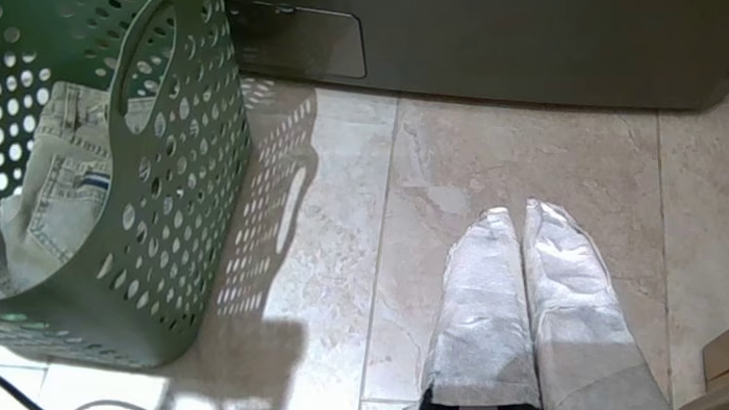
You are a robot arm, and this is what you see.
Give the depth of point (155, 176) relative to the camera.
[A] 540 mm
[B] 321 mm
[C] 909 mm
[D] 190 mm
A
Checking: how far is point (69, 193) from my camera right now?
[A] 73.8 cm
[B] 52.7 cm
A
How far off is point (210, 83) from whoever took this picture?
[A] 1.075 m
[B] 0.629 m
B
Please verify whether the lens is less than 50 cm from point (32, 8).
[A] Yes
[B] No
B
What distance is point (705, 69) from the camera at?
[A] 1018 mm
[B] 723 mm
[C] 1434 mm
B
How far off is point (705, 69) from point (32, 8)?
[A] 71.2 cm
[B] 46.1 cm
A
